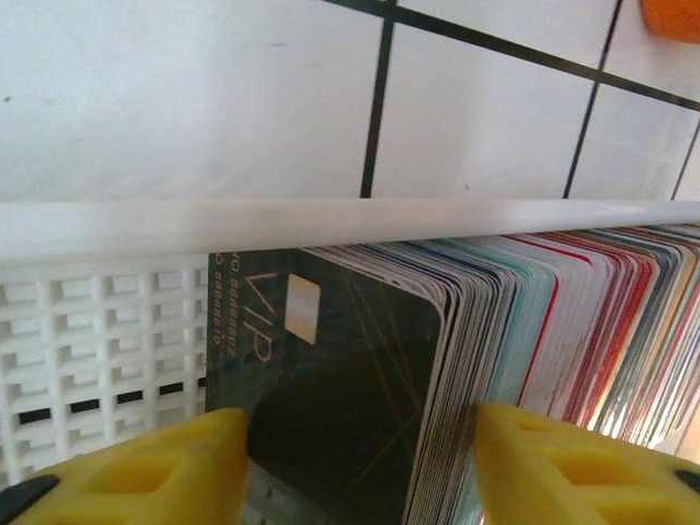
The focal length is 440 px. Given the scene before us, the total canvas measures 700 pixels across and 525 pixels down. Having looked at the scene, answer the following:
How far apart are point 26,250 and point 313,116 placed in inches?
2.93

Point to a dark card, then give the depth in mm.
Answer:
(338, 406), 76 mm

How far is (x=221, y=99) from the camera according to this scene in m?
0.098

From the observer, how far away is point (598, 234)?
0.387ft

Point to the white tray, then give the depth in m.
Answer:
(107, 318), 0.098 m

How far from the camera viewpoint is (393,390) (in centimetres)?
7.1

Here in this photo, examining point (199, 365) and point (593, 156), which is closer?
point (199, 365)

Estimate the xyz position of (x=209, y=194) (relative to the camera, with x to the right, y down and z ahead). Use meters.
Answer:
(-0.033, -0.016, 0.103)

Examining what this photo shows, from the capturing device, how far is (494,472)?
0.247 feet

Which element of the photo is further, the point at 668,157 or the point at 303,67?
the point at 668,157

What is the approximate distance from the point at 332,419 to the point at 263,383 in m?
0.017

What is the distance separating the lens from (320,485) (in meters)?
0.081

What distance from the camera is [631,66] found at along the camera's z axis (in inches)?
6.84

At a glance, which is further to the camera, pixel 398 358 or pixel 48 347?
pixel 48 347

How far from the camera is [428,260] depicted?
0.255 feet

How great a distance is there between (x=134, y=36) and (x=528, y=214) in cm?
9.3

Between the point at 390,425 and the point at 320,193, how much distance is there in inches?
2.63

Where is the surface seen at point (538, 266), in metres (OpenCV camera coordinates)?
(0.037, 0.001, 0.085)

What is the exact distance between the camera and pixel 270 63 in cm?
10.1
